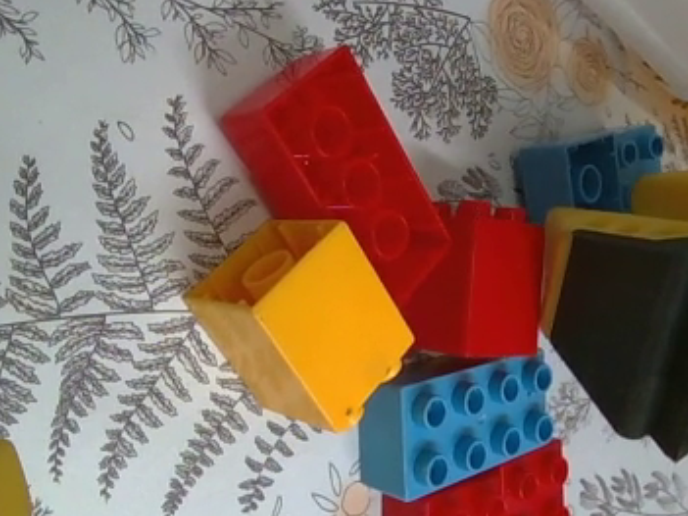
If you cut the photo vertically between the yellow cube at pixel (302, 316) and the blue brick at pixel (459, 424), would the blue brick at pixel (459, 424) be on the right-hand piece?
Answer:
yes
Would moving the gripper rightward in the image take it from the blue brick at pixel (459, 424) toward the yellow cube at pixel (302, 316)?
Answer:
no
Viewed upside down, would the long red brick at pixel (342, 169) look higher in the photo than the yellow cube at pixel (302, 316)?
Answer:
no
